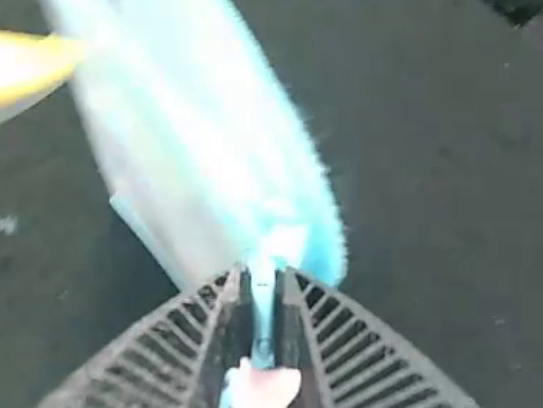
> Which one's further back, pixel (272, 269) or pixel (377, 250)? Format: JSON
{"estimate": "pixel (377, 250)"}
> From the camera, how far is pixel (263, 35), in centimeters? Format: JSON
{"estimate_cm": 41.8}
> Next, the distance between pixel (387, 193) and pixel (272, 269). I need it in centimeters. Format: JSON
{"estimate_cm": 25.2}
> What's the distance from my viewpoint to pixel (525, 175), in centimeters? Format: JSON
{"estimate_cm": 40.5}
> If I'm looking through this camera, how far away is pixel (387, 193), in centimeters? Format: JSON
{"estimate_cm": 38.4}
